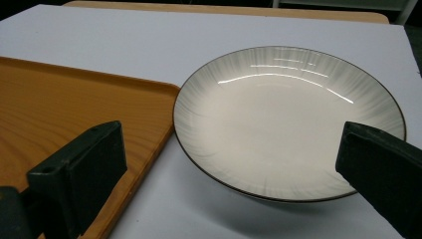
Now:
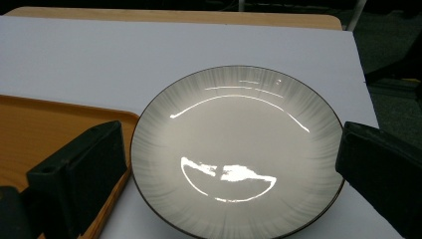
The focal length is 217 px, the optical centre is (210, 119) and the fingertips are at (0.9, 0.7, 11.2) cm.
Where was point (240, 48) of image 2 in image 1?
[280, 37]
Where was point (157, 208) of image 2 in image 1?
[200, 163]
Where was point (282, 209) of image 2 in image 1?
[326, 180]
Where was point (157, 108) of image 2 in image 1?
[199, 80]
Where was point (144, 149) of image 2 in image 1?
[186, 115]
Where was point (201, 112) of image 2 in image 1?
[241, 87]
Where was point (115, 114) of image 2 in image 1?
[157, 85]
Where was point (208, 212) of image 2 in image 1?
[249, 175]
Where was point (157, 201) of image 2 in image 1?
[199, 159]
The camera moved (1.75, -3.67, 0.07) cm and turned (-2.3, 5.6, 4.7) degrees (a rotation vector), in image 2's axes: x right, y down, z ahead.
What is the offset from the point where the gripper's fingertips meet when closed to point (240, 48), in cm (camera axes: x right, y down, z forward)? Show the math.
In image 1: (280, 37)
Lens distortion: small
Corrected for the turn = (280, 37) rotated by (2.3, -5.6, -4.7) degrees = (251, 24)
Disparity in y = 24 - 48 = -24 px
Pixels from centre = 24 - 119 = -95 px
Depth = (focal length · move down - pixels from centre · move ahead) / disparity = (217 · (-3.67) - (-95) · 0.07) / (-24) = (-796.39 - (-6.65)) / (-24) = -789.74 / (-24) = 32.9 cm
Right of the camera = (x - centre x) · depth / focal length = (240 - 210) · 32.9 / 217 = 4.5 cm
Down from the camera = (y - centre y) · depth / focal length = (48 - 119) · 32.9 / 217 = -10.8 cm
From the fingertips = (right, down, depth) - fingertips = (4.5, -10.8, 32.9) - (0.9, 0.7, 11.2) = (3.6, -11.5, 21.7) cm
Between the fingers? no
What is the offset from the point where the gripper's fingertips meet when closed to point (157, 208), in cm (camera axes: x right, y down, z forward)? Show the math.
In image 1: (200, 163)
Lens distortion: small
Corrected for the turn = (200, 163) rotated by (2.3, -5.6, -4.7) degrees = (182, 156)
Disparity in y = 156 - 208 = -52 px
Pixels from centre = 156 - 119 = 37 px
Depth = (focal length · move down - pixels from centre · move ahead) / disparity = (217 · (-3.67) - 37 · 0.07) / (-52) = (-796.39 - 2.59) / (-52) = -798.98 / (-52) = 15.4 cm
Right of the camera = (x - centre x) · depth / focal length = (157 - 210) · 15.4 / 217 = -3.8 cm
Down from the camera = (y - centre y) · depth / focal length = (208 - 119) · 15.4 / 217 = 6.3 cm
From the fingertips = (right, down, depth) - fingertips = (-3.8, 6.3, 15.4) - (0.9, 0.7, 11.2) = (-4.7, 5.6, 4.2) cm
Between the fingers? no
